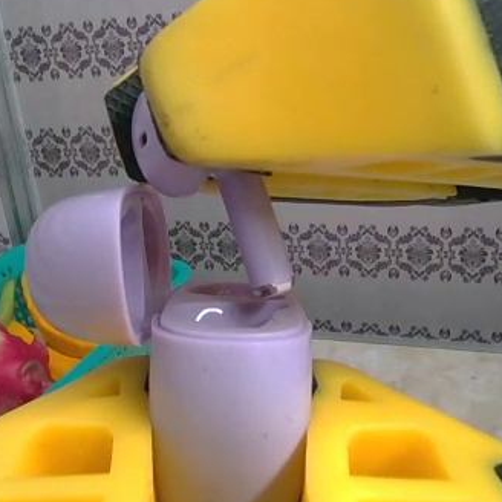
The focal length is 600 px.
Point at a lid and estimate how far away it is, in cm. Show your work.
Location: (89, 265)
Edge pixels: (98, 193), (98, 342)
Size in pixels = 342 - 193 = 149 px
Physical size: about 2.0 cm
Distance from the camera = focal length * physical size / size in pixels = 600 * 2.0 / 149 = 8.1 cm
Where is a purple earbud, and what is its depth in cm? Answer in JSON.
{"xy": [248, 216], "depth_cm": 8.0}
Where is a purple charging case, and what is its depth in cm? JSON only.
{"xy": [228, 394], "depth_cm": 6.8}
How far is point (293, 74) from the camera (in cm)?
6.7
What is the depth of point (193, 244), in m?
0.800
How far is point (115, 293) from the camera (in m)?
0.075
